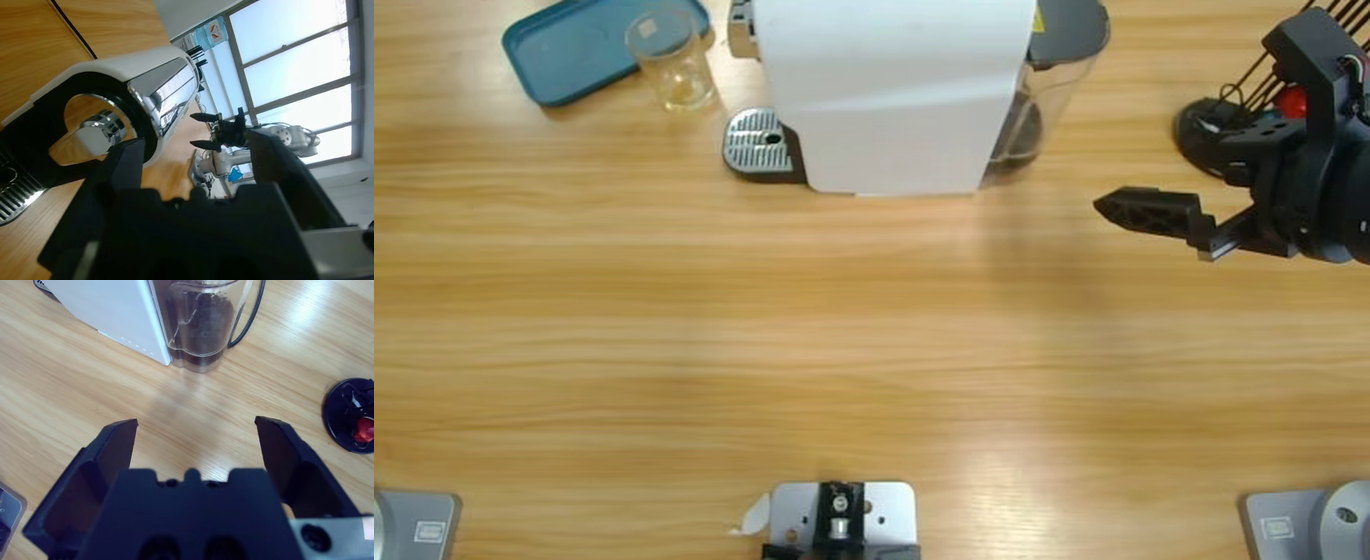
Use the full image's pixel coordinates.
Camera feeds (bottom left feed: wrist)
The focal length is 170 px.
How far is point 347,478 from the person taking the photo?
238mm

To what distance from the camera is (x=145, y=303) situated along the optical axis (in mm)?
144

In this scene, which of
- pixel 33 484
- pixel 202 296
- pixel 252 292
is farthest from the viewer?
pixel 252 292

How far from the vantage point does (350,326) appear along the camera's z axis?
0.26 m

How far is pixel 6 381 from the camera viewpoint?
0.845 feet

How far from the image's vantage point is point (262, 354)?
0.848 ft

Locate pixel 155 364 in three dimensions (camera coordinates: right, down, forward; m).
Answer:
(-0.054, -0.094, 0.258)

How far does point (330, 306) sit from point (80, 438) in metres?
0.43

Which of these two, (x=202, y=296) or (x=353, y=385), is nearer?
(x=202, y=296)

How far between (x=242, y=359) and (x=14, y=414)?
1.146 feet

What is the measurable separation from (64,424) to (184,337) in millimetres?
208

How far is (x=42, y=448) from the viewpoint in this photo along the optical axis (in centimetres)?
24.6

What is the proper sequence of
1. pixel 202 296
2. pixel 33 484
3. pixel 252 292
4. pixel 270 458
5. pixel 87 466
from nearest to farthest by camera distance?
pixel 87 466 → pixel 270 458 → pixel 202 296 → pixel 33 484 → pixel 252 292

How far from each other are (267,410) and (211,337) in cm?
13.3

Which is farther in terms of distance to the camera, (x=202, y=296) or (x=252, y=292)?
(x=252, y=292)

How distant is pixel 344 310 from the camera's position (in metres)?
0.26

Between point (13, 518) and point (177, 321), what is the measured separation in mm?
331

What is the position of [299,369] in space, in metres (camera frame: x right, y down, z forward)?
(0.159, -0.087, 0.255)

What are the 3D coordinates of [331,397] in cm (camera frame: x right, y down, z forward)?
(19.7, -4.3, 24.3)

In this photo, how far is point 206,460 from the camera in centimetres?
24.3

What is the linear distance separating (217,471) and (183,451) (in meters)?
0.06

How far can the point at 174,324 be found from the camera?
0.553 feet

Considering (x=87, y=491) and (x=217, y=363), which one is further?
(x=217, y=363)
